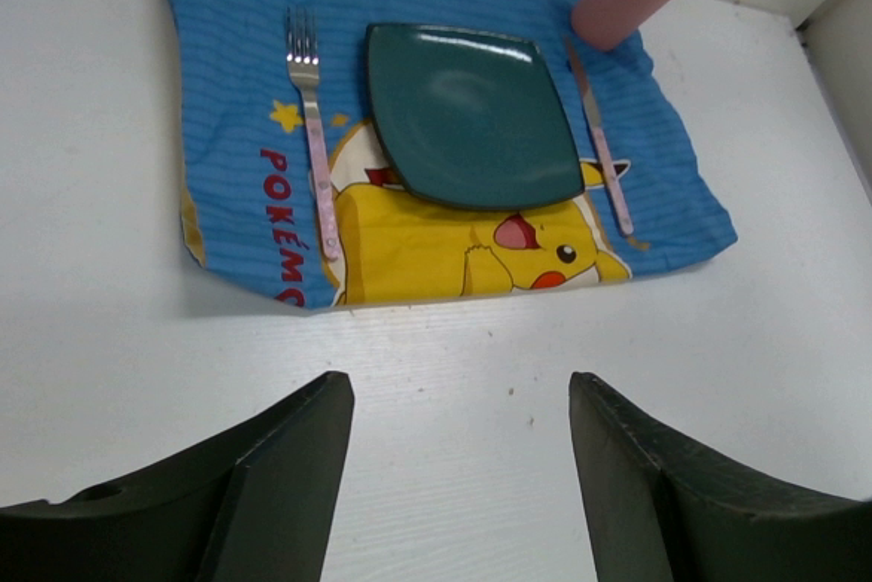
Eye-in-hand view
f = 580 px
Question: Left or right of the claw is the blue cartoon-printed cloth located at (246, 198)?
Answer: Left

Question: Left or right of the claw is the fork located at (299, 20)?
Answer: Left

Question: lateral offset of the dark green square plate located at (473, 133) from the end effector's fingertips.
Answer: Right 2 millimetres

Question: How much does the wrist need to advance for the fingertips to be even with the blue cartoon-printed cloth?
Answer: Approx. 227 millimetres

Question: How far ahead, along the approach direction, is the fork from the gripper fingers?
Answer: Approx. 394 millimetres

